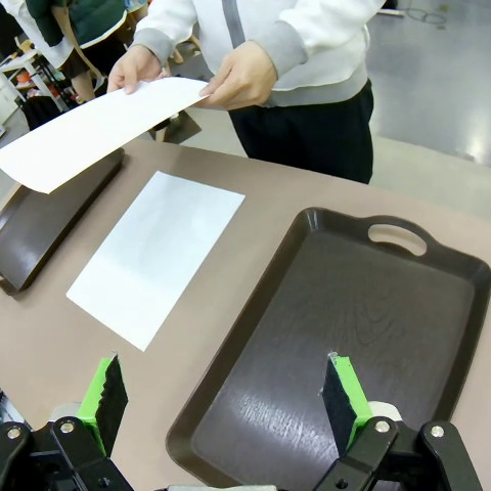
Tip to tip, the sheet near x=129, y=286 measures about 294 mm.
